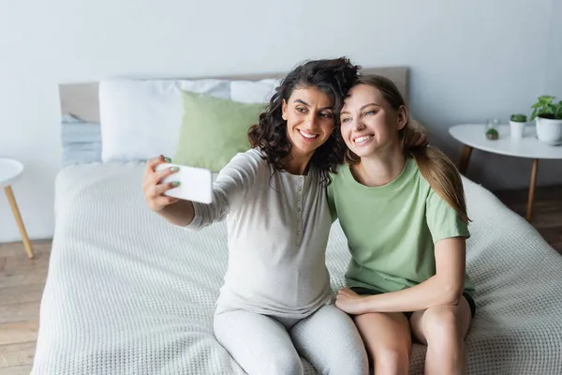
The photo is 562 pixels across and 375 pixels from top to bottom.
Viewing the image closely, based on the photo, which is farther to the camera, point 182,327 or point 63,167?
point 63,167

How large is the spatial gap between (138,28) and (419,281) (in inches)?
69.8

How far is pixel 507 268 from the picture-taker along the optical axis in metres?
1.74

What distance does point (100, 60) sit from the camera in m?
2.71

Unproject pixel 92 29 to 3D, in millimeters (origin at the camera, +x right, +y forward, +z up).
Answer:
(-794, 2656, 664)

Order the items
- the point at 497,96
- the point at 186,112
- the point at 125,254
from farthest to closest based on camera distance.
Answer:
1. the point at 497,96
2. the point at 186,112
3. the point at 125,254

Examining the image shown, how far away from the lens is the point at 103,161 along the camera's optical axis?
2.66 meters

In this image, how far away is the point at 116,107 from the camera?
2615 millimetres

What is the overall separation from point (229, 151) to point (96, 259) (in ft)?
2.48

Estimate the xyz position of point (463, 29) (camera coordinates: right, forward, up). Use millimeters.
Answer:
(858, 2973, 743)

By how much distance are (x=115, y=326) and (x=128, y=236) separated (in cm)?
54

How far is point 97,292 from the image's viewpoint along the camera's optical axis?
5.47 ft

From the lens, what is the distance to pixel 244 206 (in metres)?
1.37

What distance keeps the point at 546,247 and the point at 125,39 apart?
6.09ft

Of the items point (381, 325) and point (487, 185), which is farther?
point (487, 185)

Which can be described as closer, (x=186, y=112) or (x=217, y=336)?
(x=217, y=336)

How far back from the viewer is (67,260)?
184 centimetres

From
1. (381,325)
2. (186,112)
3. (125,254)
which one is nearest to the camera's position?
(381,325)

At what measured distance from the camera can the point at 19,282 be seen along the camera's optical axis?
8.26ft

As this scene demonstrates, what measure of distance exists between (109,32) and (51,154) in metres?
0.60

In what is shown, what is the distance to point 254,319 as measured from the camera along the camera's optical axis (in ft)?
4.49

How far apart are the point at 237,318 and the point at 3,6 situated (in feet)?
6.11

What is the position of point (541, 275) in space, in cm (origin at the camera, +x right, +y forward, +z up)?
(70, 170, -24)
